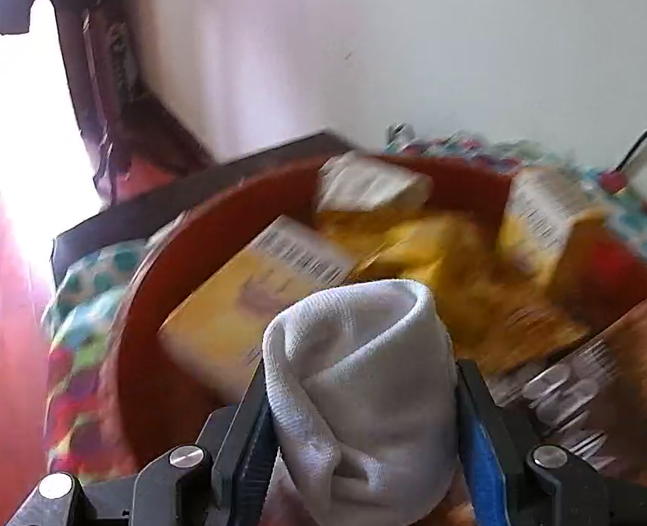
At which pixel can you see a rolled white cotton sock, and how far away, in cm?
(365, 422), 9.1 cm

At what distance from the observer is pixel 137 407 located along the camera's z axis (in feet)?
0.64

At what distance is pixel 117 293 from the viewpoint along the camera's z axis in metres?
0.29

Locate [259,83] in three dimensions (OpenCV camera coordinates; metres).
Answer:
(-0.153, -0.406, 0.970)

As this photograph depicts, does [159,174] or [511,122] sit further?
[159,174]

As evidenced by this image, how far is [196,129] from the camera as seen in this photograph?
1.50 m

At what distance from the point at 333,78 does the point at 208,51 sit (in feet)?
2.04

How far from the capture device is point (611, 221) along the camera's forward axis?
342 millimetres

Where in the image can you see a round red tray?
(133, 345)

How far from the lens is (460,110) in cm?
52.4

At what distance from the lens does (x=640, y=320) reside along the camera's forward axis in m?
0.15

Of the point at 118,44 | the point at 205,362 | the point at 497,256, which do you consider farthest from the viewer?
the point at 118,44

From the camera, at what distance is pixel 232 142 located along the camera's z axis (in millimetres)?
1245

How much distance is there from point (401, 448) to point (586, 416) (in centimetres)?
8.6

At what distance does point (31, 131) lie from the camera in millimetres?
1933

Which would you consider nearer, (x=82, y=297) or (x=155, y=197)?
(x=82, y=297)

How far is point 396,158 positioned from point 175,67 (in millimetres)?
1449

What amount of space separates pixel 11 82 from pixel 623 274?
2.68 metres

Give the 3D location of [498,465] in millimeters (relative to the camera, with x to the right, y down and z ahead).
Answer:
(31, 37, 72)
